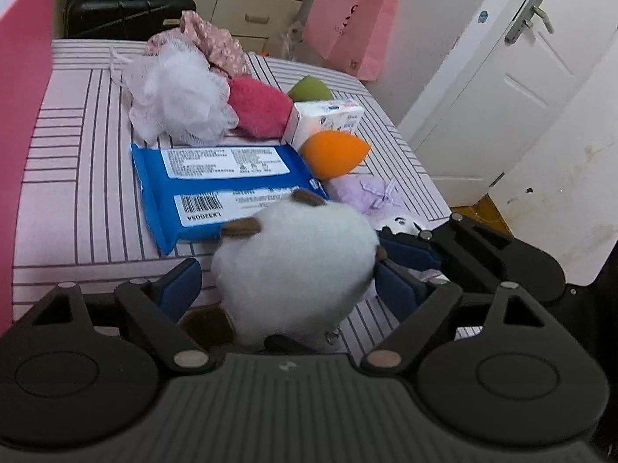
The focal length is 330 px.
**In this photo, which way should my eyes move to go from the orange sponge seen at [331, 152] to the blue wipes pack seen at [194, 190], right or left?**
left

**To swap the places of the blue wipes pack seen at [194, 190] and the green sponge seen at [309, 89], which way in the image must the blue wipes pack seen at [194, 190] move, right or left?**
right

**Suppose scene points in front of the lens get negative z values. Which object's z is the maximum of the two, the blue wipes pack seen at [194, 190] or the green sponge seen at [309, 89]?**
the blue wipes pack

